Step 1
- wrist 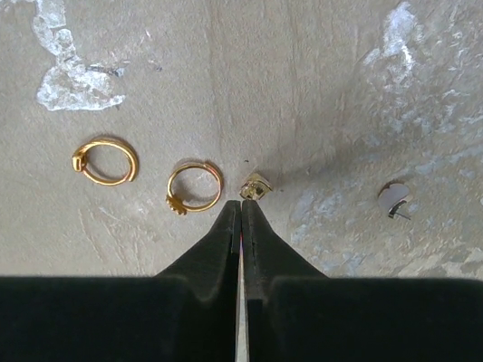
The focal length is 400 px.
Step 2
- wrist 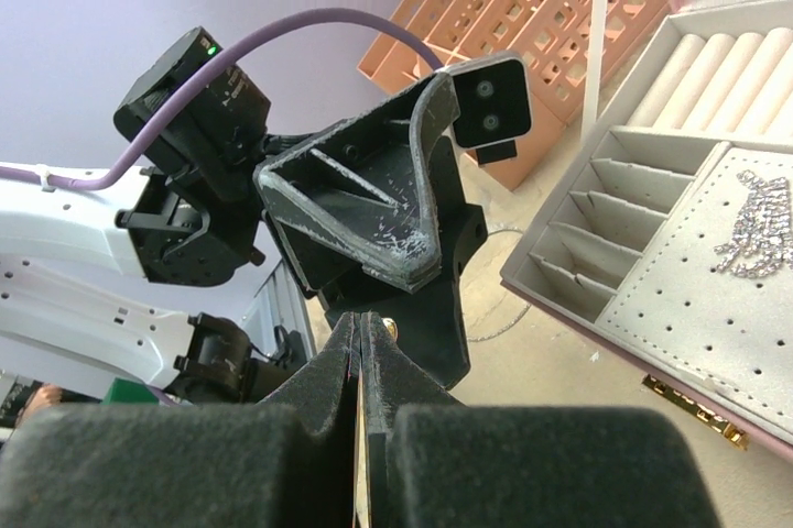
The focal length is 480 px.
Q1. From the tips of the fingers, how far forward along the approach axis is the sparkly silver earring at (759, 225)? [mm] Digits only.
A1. 43

